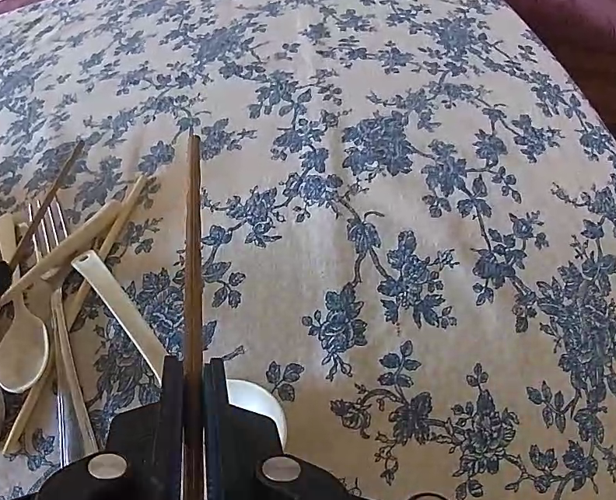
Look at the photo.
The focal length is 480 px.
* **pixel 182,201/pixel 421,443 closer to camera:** pixel 421,443
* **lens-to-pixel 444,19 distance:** 446 millimeters
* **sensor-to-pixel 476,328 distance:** 224 millimeters
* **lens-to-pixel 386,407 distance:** 202 millimeters
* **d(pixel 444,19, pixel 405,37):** 73 millimeters
